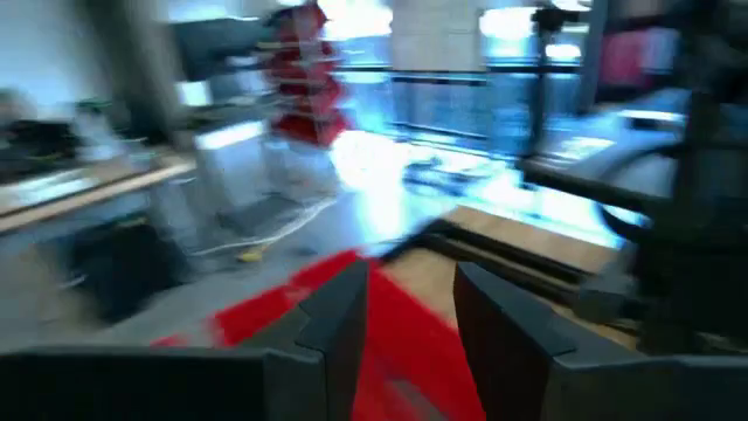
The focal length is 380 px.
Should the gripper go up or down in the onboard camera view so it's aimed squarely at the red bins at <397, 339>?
Down

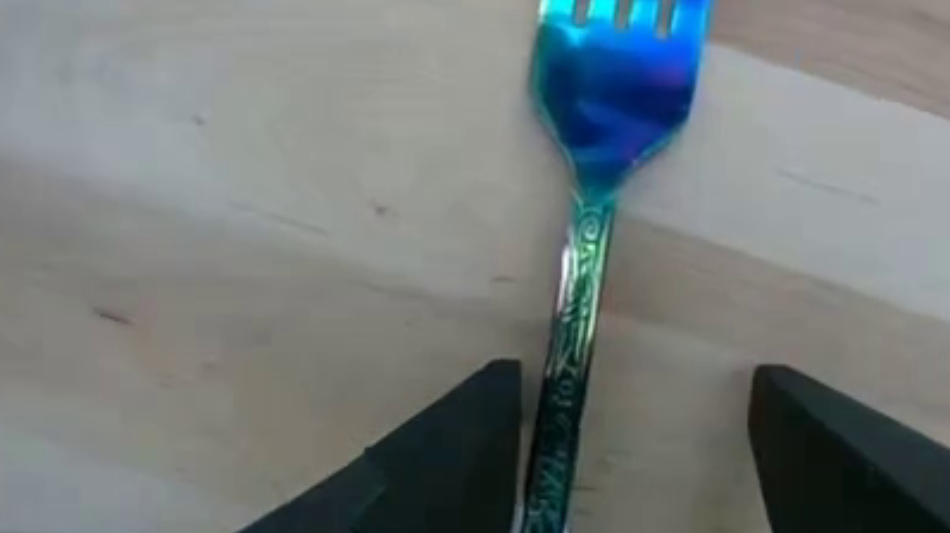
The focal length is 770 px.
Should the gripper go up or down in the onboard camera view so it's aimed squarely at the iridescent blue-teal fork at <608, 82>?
Up

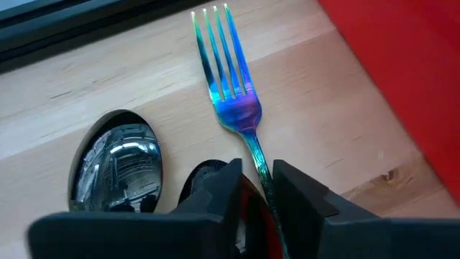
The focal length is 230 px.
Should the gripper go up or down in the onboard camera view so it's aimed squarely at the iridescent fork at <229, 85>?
Up

